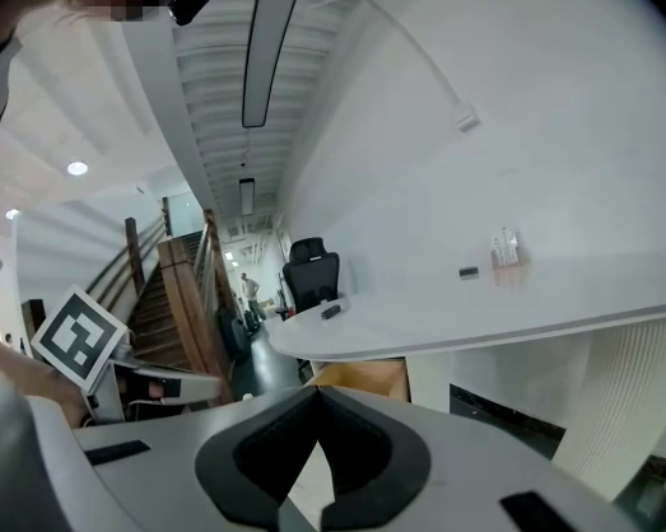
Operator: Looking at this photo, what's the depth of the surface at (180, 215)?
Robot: 456.6 cm
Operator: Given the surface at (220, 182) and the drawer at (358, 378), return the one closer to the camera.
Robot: The drawer at (358, 378)
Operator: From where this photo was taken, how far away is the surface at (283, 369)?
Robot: 185.9 cm
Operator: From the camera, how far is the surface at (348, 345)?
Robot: 29.0 cm
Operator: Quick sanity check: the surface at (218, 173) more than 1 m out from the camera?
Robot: Yes
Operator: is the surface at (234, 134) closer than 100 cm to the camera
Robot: No
